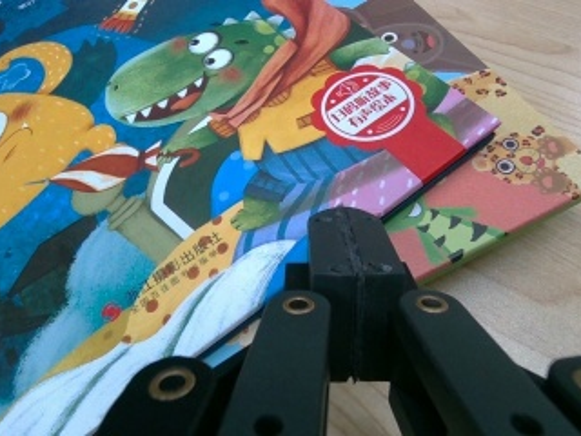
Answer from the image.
Is the surface at x=20, y=400 nearer to the point the photo was taken from than the surface at x=31, y=66? Answer yes or no.
Answer:
yes
what depth is the surface at x=84, y=184 at
In inches, please.
Answer:
5.3in
what is distance of the surface at x=75, y=168 to the camera
In inches, please.
Answer:
5.5in
how far apart the surface at x=31, y=66 and the surface at x=20, y=400
In inches, please.
Answer:
5.7in
How far does the surface at x=84, y=184 sit from the surface at x=549, y=82, in inches?
Answer:
7.1in
I need to know: is the surface at x=507, y=262 over 10in from the camera? Answer yes or no.
Answer:
no
How do the surface at x=549, y=82 and the surface at x=131, y=362 compare, which is closer to the camera?
Answer:
the surface at x=131, y=362
So how far is the surface at x=507, y=262 from the surface at x=131, y=362, in inches?
Answer:
4.4in
